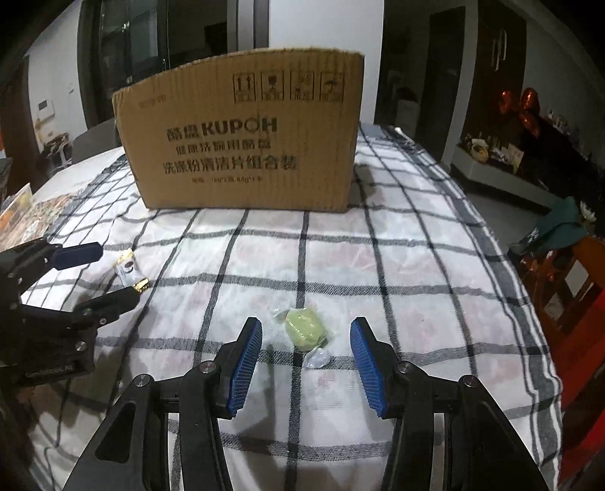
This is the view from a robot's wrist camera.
Prompt: At what distance from the camera does the cardboard box located at (259,128) appear? Answer in a sentence.
Response: In this image, the depth of the cardboard box located at (259,128) is roughly 16.1 centimetres.

Prompt: How much is the width of the pale green candy? Answer in a sentence.
Response: The width of the pale green candy is 2.0 centimetres.

Prompt: Distance of the checked cloth located at (412,260) relative to the pale green candy located at (305,329)? Answer in a sentence.
Response: distance from the pale green candy located at (305,329) to the checked cloth located at (412,260) is roughly 11.2 centimetres

Prompt: Can you see whether the checked cloth or the pale green candy is farther from the camera? Answer in a sentence.
Response: Ranking the checked cloth and the pale green candy by depth, the farther comes out as the checked cloth.

